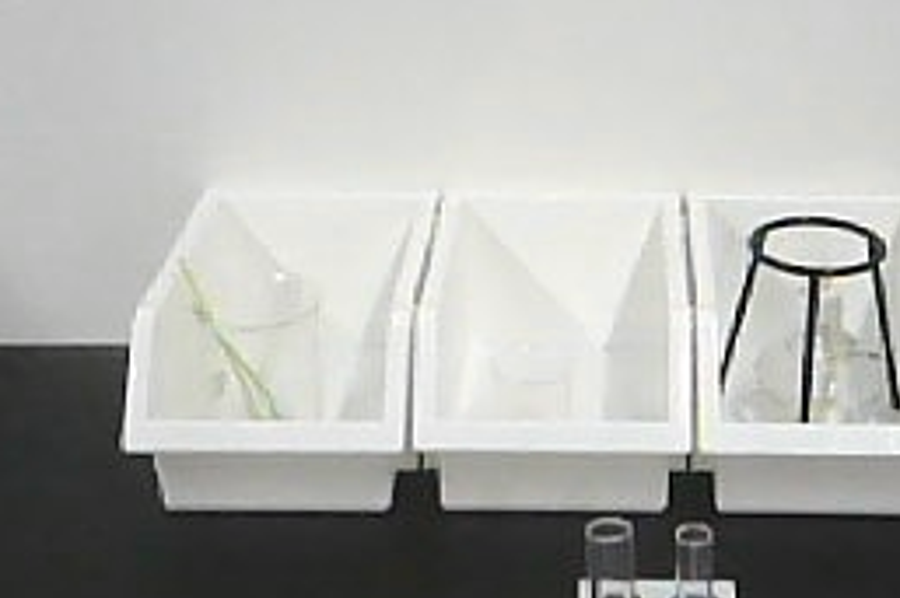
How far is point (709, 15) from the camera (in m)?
1.061
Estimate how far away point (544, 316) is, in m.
1.138
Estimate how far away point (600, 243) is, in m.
1.111
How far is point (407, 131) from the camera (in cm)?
109.5
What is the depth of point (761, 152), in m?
1.099
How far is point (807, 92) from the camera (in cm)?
107.8
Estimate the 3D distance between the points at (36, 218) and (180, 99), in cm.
12.9
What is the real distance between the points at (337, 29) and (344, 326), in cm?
19.8
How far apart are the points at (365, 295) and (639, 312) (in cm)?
17.9
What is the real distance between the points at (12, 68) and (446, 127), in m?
0.275
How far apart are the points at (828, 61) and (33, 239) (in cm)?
52.6
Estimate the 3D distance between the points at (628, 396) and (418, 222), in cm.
17.6
